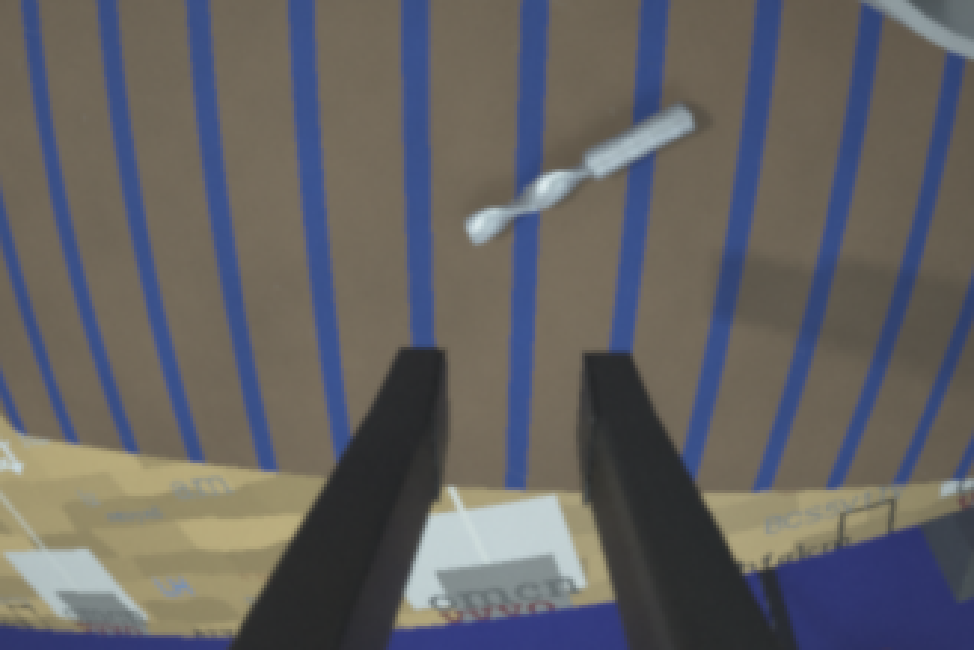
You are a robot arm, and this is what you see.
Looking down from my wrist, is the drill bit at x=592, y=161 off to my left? No
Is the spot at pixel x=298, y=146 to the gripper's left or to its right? With the gripper as reference, the spot at pixel x=298, y=146 sits to the left.
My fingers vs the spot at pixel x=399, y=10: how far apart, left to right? The left-right offset of the spot at pixel x=399, y=10 with respect to the end effector is 3.4 cm to the left.
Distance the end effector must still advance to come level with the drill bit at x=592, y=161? Depth-wise, along the approach, the drill bit at x=592, y=161 lies in front of the fingers by 7.9 cm.
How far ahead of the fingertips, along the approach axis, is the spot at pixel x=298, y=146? The approach depth from the fingertips to the spot at pixel x=298, y=146 is about 8.9 cm.
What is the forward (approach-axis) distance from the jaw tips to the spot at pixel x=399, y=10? The along-axis distance from the fingertips to the spot at pixel x=399, y=10 works out to 8.7 cm.
